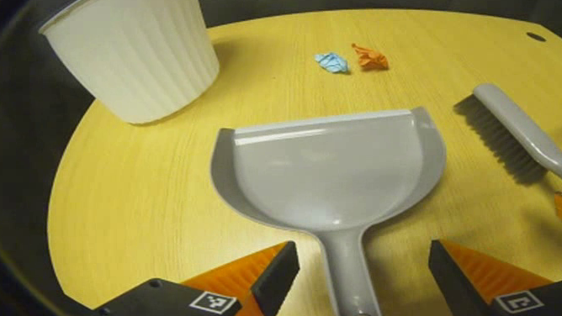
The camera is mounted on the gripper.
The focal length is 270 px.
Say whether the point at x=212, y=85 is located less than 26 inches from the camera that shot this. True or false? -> True
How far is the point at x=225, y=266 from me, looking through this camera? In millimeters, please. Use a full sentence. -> Looking through the camera, the point at x=225, y=266 is about 116 millimeters away.
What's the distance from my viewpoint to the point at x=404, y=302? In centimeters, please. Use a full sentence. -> Seen from the camera, the point at x=404, y=302 lies at a depth of 12.6 centimeters.
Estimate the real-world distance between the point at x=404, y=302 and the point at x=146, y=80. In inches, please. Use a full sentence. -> The vector from the point at x=404, y=302 to the point at x=146, y=80 has a length of 12.0 inches.
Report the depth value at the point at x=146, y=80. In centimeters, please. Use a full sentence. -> Seen from the camera, the point at x=146, y=80 lies at a depth of 24.4 centimeters.
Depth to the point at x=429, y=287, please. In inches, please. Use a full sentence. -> Looking through the camera, the point at x=429, y=287 is about 5.0 inches away.
